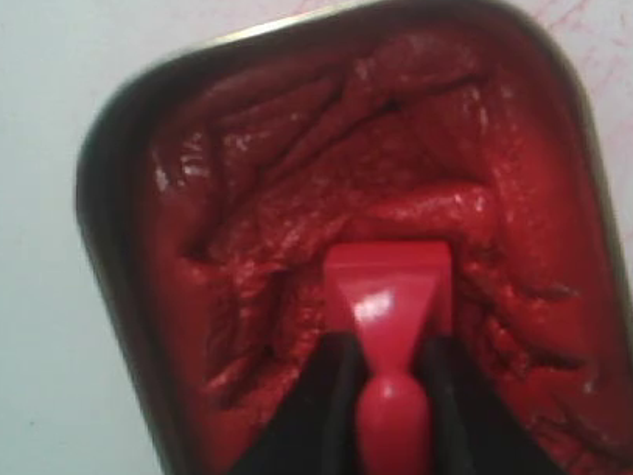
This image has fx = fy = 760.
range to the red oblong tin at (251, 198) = 14.2cm
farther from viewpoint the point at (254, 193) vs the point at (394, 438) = the point at (254, 193)
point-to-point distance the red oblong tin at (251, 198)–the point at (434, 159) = 3.4cm
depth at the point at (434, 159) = 13.7cm
